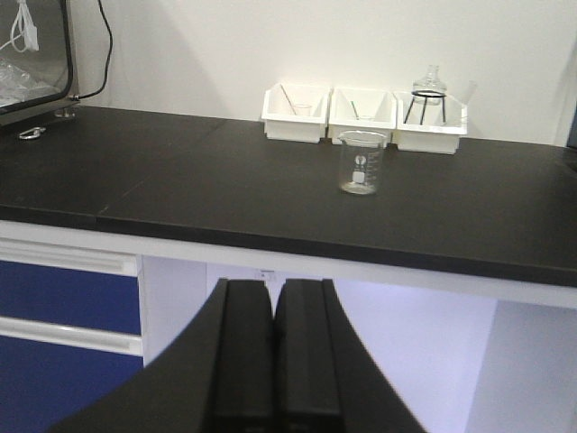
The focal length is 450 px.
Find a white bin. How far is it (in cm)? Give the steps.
Pixel: (283, 125)
Opposite edges: (263, 110), (327, 115)
Apparent size = √((327 − 263)² + (115 − 110)²) = 64 px
Real size ≈ 15.4 cm
Depth = focal length × real size ÷ apparent size = 450 × 15.4 ÷ 64 = 108.3 cm
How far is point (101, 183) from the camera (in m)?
0.777
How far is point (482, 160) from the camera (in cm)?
98.5
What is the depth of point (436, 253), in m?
0.580
